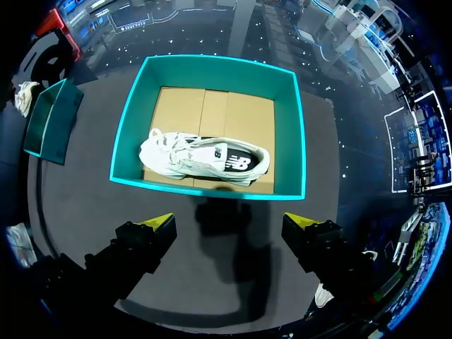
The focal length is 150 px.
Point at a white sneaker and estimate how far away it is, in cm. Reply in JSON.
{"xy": [205, 159], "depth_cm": 27.7}
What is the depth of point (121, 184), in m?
0.341
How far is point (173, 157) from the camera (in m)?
0.279
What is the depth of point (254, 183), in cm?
38.2
